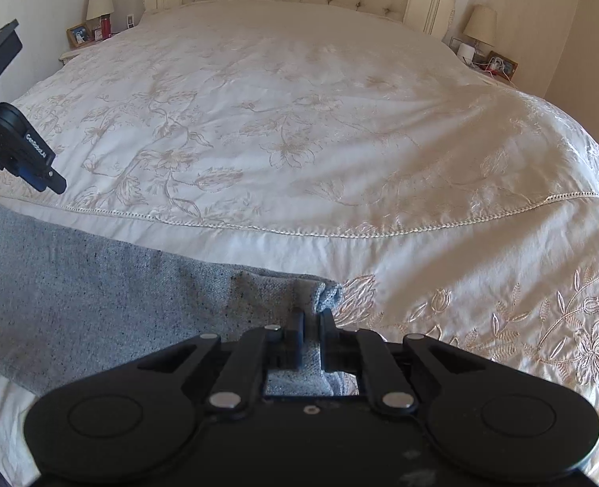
The spot at pixel (452, 13) and the spot at pixel (289, 358): which of them is farther from the lens?
the spot at pixel (452, 13)
Farther one, the spot at pixel (361, 108) or the spot at pixel (412, 88)?
the spot at pixel (412, 88)
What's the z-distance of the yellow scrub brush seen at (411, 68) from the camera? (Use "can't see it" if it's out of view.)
can't see it
